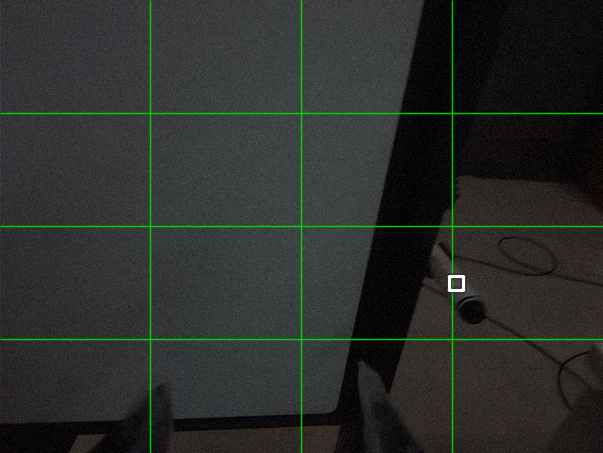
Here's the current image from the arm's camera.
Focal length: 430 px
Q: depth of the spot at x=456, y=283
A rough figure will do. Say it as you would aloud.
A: Two hundred fifty-six millimetres
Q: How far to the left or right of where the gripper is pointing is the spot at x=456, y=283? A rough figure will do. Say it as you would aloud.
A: Ninety-five millimetres to the right
